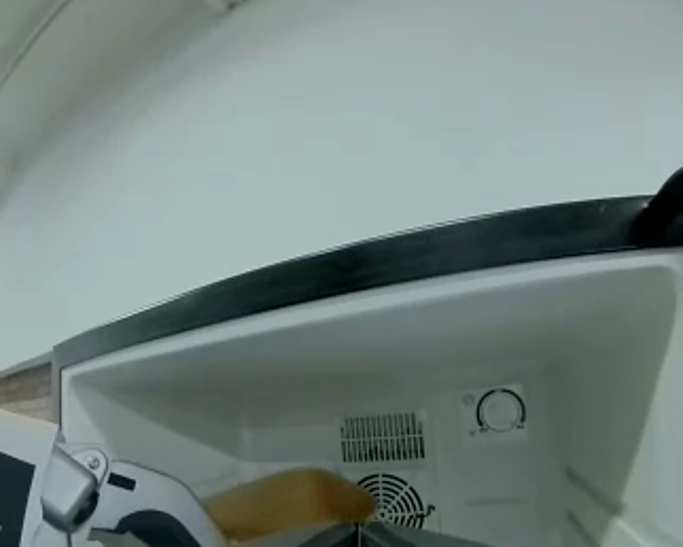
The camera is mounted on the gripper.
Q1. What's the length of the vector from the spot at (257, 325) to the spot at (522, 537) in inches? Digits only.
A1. 11.8

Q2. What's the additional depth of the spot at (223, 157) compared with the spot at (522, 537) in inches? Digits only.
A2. 25.7

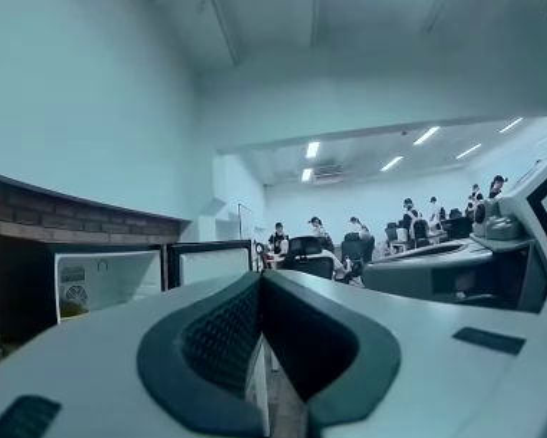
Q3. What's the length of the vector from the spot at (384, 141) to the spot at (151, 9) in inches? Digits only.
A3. 158.8

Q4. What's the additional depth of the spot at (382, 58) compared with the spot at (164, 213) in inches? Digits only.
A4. 15.2

